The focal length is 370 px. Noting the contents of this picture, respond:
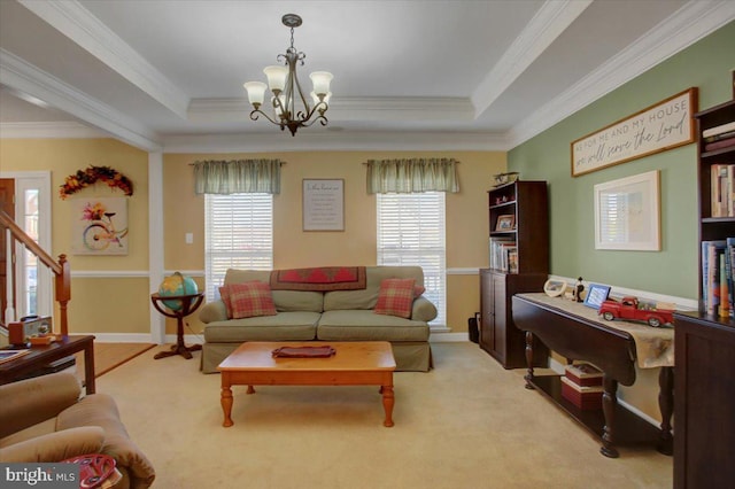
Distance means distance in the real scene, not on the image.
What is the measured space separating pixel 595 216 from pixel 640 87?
37.7 inches

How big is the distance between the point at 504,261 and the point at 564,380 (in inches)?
55.5

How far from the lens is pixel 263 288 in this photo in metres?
4.00

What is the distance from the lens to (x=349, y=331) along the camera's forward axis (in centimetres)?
349

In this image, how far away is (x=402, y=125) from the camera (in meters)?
4.13

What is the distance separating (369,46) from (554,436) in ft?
9.97

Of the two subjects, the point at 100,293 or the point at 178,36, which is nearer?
the point at 178,36

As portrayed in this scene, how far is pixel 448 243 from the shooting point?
4566 mm

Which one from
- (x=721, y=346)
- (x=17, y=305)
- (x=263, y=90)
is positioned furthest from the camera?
(x=17, y=305)

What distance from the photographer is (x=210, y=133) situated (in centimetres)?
441

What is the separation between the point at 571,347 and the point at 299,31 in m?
2.88

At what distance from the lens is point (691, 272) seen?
6.97ft

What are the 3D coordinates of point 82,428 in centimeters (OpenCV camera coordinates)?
(-103, 67, 133)

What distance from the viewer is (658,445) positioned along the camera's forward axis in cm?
215

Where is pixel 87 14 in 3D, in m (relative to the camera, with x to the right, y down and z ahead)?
(-1.81, -1.49, 2.38)

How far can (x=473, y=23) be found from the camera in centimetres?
257

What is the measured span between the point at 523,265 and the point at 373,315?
1.56 metres

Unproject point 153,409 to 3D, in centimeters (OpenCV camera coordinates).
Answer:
(-161, 124, 277)

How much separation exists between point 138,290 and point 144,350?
794mm

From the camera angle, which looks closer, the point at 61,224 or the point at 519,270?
the point at 519,270

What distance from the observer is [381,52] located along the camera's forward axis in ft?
9.67

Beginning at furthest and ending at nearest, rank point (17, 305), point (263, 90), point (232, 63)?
point (17, 305) > point (232, 63) > point (263, 90)

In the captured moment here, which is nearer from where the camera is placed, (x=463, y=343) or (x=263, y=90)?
(x=263, y=90)
